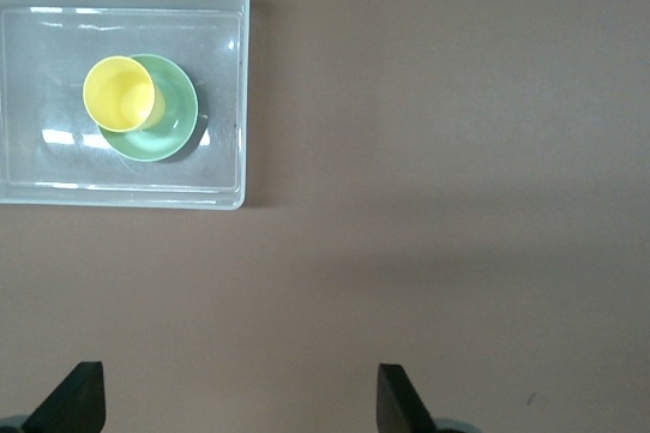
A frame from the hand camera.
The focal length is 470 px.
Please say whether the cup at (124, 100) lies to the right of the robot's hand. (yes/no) No.
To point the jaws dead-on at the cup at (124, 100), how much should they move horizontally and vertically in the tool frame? 6.1 inches to the left / 6.3 inches up.
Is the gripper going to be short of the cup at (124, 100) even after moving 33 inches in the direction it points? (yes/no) No.
